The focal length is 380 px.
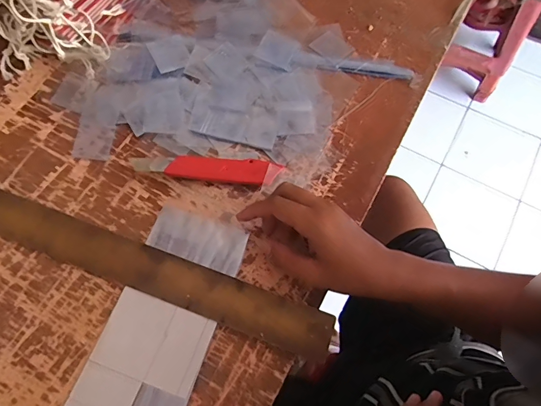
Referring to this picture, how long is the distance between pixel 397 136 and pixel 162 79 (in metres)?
0.310

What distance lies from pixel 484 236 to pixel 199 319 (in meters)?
1.639

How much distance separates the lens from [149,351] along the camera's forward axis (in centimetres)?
38.5

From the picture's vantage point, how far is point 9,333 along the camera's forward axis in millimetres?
395

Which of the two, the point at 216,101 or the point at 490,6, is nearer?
the point at 216,101

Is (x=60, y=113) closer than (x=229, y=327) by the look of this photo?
No

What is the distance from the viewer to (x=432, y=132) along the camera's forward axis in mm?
1526

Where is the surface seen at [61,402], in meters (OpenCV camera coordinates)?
(-0.202, 0.193, 0.375)

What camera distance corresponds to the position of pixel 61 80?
50.5 cm

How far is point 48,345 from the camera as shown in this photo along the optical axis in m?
0.391

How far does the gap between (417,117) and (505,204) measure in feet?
1.592

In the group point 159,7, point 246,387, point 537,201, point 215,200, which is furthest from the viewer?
point 537,201

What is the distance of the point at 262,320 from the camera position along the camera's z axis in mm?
393

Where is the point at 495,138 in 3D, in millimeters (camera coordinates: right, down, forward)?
(913, -263, 1541)

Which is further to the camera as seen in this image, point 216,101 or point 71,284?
point 216,101

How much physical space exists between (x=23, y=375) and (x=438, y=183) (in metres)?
1.549

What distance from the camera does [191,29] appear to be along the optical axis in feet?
1.749

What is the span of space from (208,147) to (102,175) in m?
0.128

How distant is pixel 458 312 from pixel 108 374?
34.7cm

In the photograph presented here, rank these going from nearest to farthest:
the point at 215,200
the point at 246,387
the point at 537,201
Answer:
the point at 246,387, the point at 215,200, the point at 537,201

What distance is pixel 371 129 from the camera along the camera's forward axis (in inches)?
19.27

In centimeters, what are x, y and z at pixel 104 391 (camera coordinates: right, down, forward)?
(-15.8, 18.0, 37.0)

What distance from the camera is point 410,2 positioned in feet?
1.853
